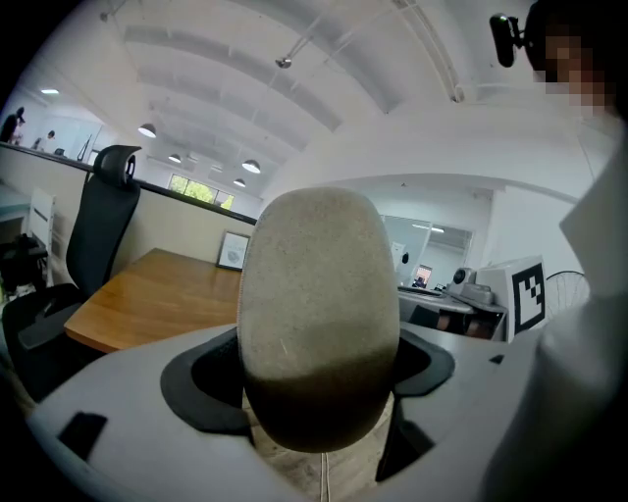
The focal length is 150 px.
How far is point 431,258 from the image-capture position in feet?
13.345

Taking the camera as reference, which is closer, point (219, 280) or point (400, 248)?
point (219, 280)

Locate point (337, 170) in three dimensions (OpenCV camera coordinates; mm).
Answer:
(413, -1497, 2541)

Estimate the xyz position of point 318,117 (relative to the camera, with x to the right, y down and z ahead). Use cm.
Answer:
(7.8, -293.6, 260.1)

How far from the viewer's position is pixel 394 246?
329.2 cm

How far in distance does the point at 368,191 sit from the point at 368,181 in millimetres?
1764

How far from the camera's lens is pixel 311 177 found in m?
3.172

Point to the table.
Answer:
(147, 294)

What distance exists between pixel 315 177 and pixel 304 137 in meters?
1.529

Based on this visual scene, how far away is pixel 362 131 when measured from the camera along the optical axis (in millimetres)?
2157

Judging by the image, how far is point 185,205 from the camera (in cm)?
56.4

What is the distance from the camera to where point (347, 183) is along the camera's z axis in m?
2.548

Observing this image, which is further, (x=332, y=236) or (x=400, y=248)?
(x=400, y=248)

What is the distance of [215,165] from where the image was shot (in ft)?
14.814

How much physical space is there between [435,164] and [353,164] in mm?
1309

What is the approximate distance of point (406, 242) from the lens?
10.250 ft

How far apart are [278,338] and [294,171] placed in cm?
452.3

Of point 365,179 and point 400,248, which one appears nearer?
point 365,179
